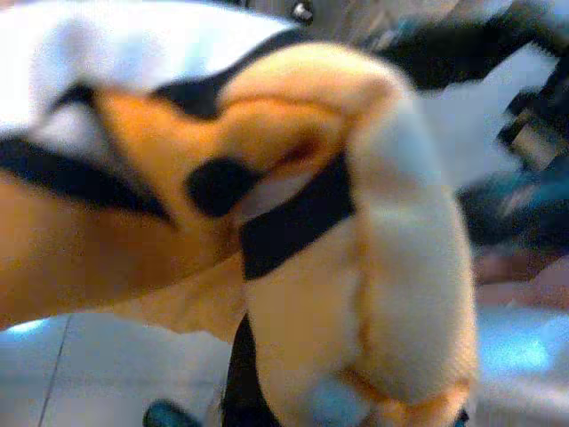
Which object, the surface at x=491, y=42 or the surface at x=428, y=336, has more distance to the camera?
The surface at x=491, y=42
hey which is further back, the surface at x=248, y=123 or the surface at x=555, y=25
The surface at x=555, y=25
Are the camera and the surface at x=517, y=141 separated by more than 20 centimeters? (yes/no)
No
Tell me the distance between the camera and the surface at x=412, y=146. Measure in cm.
5.1 centimeters
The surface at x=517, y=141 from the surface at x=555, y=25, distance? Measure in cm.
3.8 centimeters
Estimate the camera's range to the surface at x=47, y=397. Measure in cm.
54.9 centimeters
